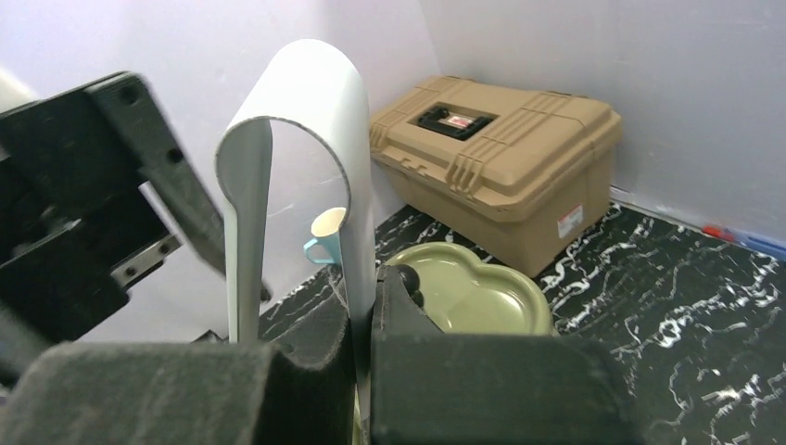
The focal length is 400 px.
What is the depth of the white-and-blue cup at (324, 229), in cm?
80.0
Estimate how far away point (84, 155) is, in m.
0.18
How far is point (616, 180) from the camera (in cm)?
70.6
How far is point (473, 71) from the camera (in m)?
0.84
